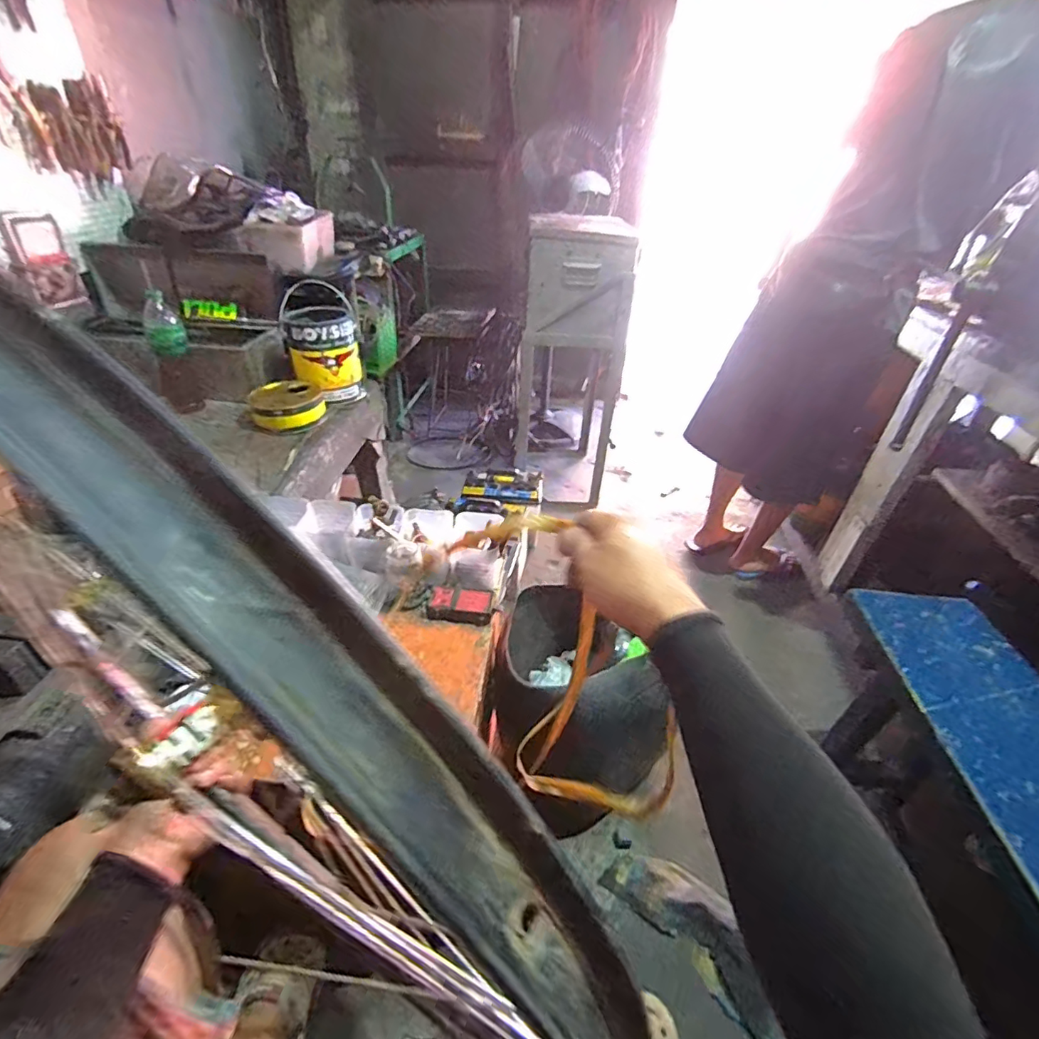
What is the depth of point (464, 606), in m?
0.852
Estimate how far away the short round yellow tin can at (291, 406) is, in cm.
126.0
